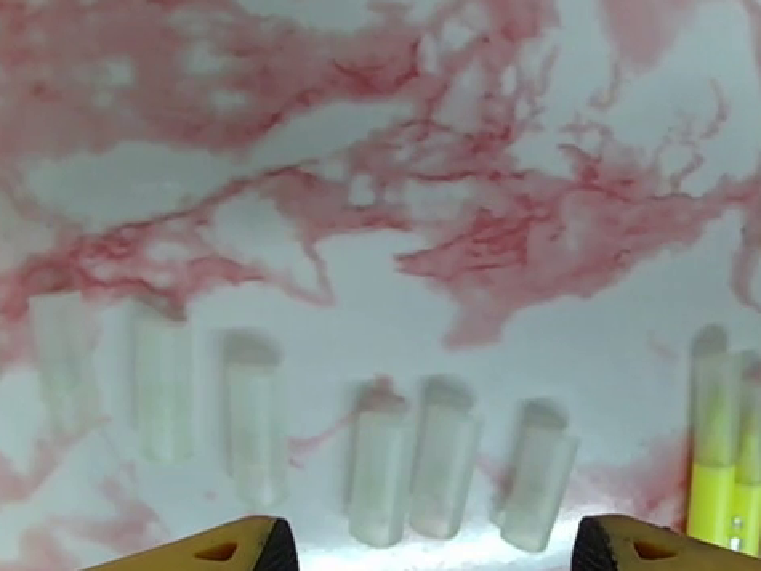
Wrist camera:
- With only rightward moves allowed in the camera's view, which of the pen cap at <380, 446> or the yellow pen at <760, 393> should be moved to close the gap between them?
- the pen cap
- Drag the yellow pen at <760, 393> horizontally toward the nearest side edge of the frame. Which of its sides is at the back, right or left?
- left
